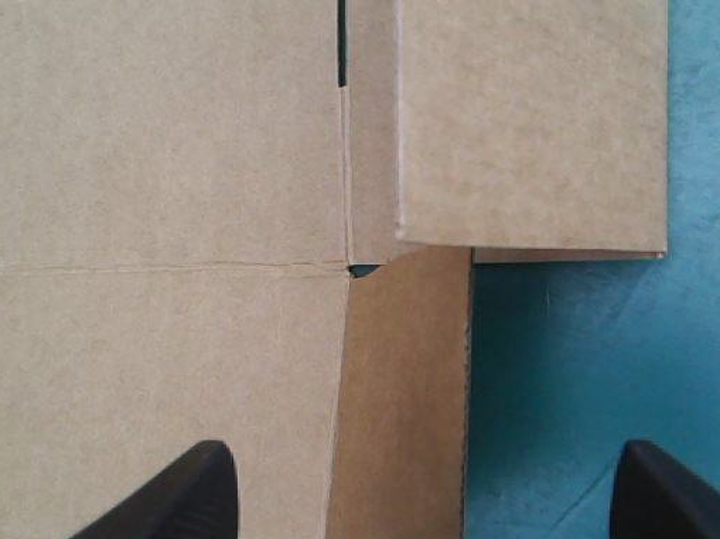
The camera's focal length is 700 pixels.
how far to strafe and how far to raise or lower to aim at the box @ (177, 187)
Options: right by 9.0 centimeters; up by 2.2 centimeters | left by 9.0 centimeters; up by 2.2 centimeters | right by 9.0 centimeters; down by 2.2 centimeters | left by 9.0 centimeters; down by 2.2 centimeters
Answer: left by 9.0 centimeters; up by 2.2 centimeters
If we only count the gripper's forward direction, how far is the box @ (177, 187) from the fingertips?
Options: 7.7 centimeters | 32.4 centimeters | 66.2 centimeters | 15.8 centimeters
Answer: 15.8 centimeters
